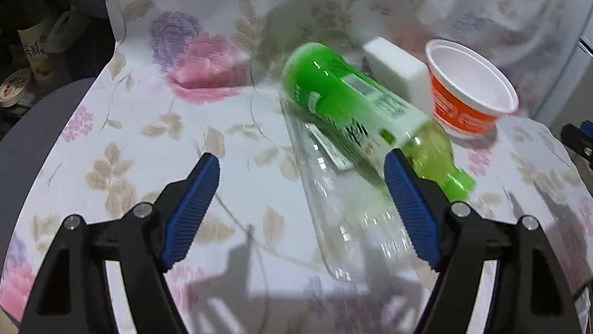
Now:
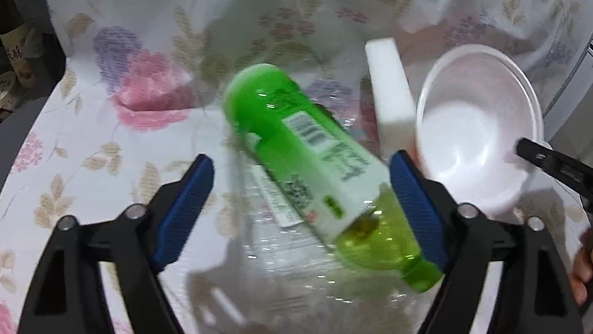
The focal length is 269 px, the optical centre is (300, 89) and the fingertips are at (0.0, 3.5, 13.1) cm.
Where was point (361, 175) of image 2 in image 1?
[404, 113]
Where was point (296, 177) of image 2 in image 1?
[355, 119]
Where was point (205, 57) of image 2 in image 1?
[263, 39]
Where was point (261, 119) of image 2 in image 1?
[321, 81]
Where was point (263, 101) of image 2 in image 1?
[319, 69]
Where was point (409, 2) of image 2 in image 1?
out of view
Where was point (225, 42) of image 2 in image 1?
[281, 27]
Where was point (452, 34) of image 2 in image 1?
[457, 26]
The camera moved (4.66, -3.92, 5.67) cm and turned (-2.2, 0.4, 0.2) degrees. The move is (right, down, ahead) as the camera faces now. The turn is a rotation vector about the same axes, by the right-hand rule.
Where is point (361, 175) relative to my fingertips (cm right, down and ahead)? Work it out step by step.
In image 1: (404, 113)
Lens distortion: small
With the camera's turn undone = (404, 113) rotated by (2.2, -0.4, -0.2) degrees = (402, 102)
Disparity in y = 102 − 175 = -73 px
Pixels from centre = 102 − 89 = 13 px
Depth = (focal length × move down − pixels from centre × move ahead) / disparity = (269 × (-3.92) − 13 × 5.67) / (-73) = (-1054.48 − 73.71) / (-73) = -1128.19 / (-73) = 15.5 cm
Right of the camera ≈ 3.6 cm
Down from the camera ≈ 5.3 cm
Offset = (right, down, depth) − fingertips = (3.6, 5.3, 15.5) − (0.0, 3.5, 13.1) = (3.6, 1.8, 2.4) cm
Would the fingertips close on that exact spot? no
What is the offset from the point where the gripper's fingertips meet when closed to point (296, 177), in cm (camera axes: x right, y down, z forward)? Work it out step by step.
In image 1: (355, 119)
Lens distortion: small
With the camera's turn undone = (355, 119) rotated by (2.2, -0.4, -0.2) degrees = (353, 108)
Disparity in y = 108 − 177 = -69 px
Pixels from centre = 108 − 89 = 19 px
Depth = (focal length × move down − pixels from centre × move ahead) / disparity = (269 × (-3.92) − 19 × 5.67) / (-69) = (-1054.48 − 107.73) / (-69) = -1162.21 / (-69) = 16.8 cm
Right of the camera ≈ -0.3 cm
Down from the camera ≈ 5.8 cm
Offset = (right, down, depth) − fingertips = (-0.3, 5.8, 16.8) − (0.0, 3.5, 13.1) = (-0.3, 2.3, 3.7) cm
Would the fingertips close on that exact spot? no
